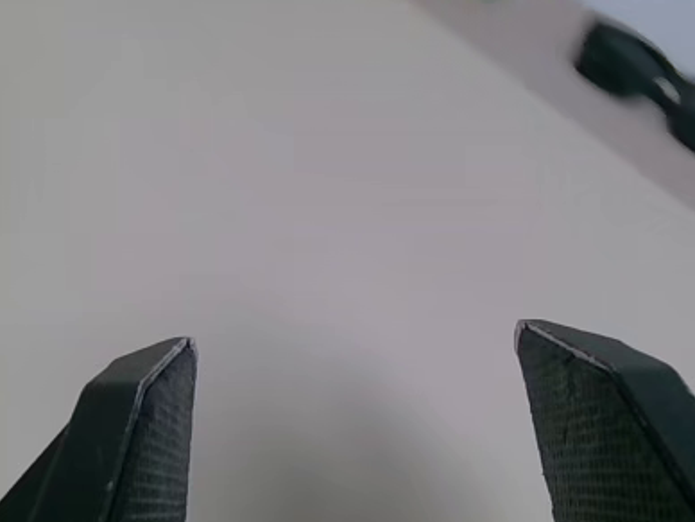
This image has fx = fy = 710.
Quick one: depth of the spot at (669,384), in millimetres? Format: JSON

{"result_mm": 75}

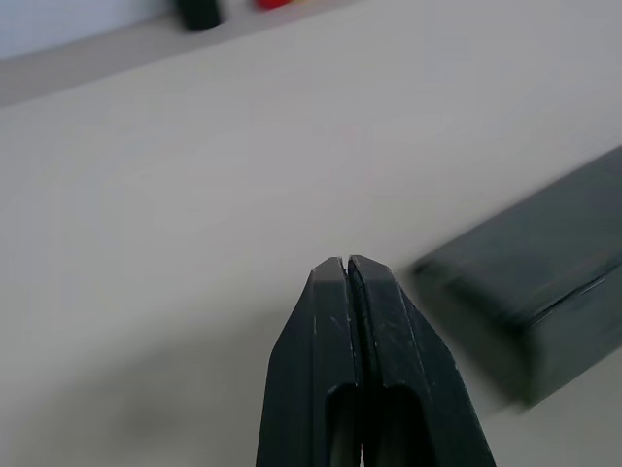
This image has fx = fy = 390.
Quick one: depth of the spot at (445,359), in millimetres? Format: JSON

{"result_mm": 63}

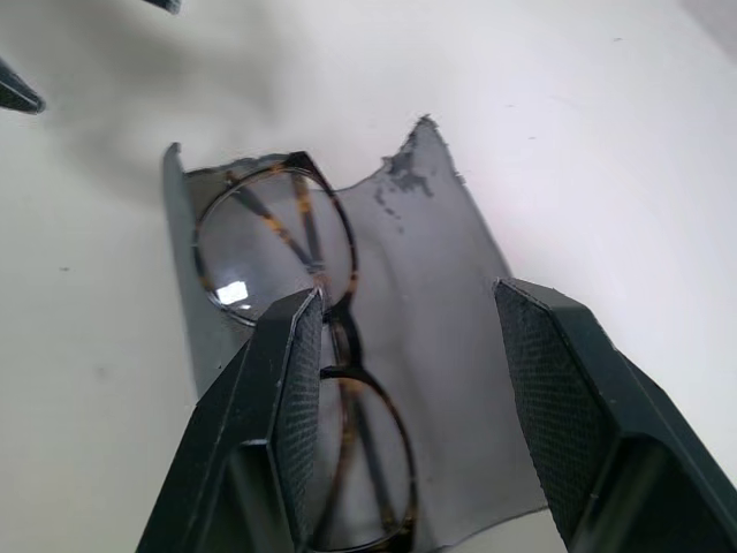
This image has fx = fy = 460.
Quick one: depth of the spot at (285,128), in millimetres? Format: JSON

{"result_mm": 216}

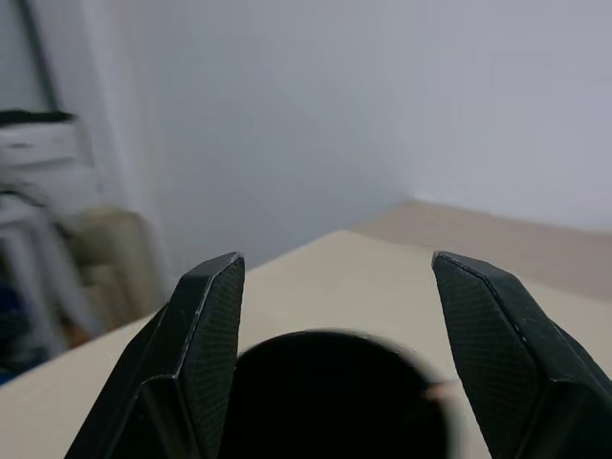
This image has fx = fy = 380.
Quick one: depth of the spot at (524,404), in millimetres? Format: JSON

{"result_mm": 63}

